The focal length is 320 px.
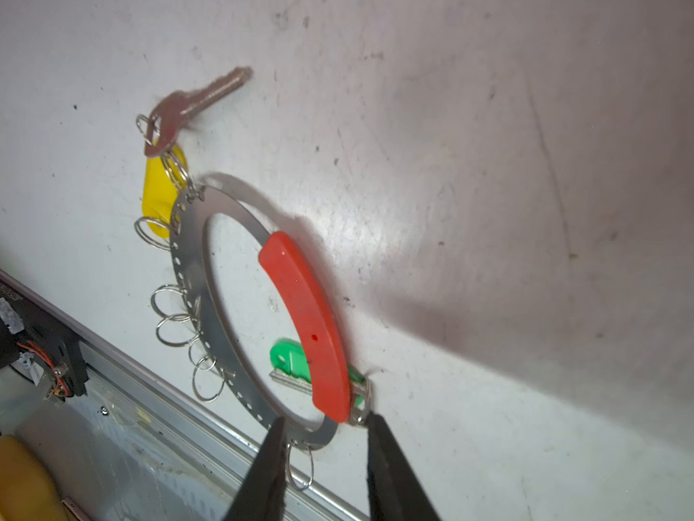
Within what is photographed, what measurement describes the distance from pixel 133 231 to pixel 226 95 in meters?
0.101

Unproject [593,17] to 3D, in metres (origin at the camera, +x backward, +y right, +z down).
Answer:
(-0.072, 0.052, -0.049)

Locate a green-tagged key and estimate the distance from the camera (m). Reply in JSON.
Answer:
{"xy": [289, 360], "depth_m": 0.152}

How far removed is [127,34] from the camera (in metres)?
0.122

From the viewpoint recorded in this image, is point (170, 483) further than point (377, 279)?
Yes

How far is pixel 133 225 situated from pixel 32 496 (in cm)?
60.3

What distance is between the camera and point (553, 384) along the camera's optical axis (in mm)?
107

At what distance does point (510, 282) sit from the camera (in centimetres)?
10.0

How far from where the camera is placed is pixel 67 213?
19.2cm

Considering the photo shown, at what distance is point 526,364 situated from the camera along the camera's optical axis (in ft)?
0.353

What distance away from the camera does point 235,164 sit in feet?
0.408

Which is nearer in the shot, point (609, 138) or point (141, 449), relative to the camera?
point (609, 138)

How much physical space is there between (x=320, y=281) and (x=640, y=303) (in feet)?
0.311

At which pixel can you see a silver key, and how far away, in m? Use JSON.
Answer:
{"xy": [196, 104], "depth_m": 0.118}

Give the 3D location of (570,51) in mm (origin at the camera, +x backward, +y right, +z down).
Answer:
(-76, 50, -44)

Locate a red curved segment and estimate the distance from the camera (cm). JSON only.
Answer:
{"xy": [304, 313], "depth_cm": 12.3}

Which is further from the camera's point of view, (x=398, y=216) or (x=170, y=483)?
(x=170, y=483)

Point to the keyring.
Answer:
[190,263]

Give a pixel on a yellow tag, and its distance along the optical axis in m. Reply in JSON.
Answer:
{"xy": [158, 191], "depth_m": 0.145}

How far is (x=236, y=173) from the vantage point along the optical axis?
12.6 centimetres

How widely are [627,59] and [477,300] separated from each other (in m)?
0.065

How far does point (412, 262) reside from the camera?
110mm
